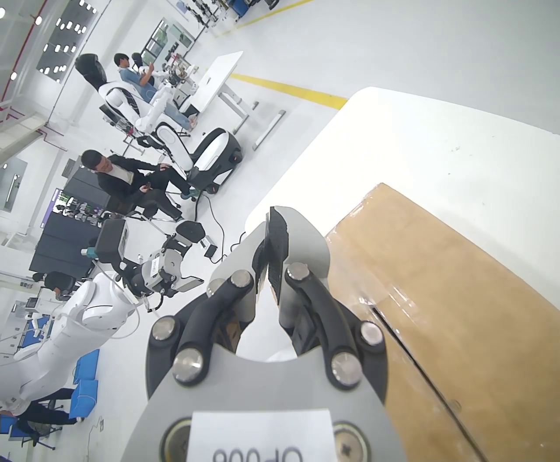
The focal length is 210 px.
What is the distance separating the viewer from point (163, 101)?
1.583m

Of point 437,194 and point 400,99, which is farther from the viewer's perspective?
point 400,99

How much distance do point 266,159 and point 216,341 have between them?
1950 mm

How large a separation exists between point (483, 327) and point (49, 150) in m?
8.395

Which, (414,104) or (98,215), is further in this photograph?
(98,215)

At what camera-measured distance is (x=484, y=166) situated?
0.338 m

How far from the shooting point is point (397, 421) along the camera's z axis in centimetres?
17.4

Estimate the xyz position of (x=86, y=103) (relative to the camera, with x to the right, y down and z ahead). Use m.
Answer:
(-5.085, -3.273, 5.345)

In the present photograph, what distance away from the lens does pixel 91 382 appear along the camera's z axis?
262.8 cm

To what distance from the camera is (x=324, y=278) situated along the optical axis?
0.312ft

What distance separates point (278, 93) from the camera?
7.434 ft

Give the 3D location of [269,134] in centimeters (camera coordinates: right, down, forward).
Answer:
(-3.8, -86.8, 204.9)

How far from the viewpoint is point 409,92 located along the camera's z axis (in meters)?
1.215

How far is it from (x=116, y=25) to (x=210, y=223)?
6.327 meters

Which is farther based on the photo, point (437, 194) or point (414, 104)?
point (414, 104)

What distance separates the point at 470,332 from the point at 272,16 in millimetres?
5097

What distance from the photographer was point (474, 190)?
1.107 ft

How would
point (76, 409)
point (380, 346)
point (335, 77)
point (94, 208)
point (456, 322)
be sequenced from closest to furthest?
point (380, 346), point (456, 322), point (335, 77), point (76, 409), point (94, 208)

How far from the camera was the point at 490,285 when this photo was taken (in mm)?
175

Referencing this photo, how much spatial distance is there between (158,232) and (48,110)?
18.682ft

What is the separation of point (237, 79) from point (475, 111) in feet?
12.411

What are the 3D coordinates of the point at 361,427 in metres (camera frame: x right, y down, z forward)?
(0.021, 0.048, 0.045)

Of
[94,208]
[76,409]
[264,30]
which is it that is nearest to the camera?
[76,409]
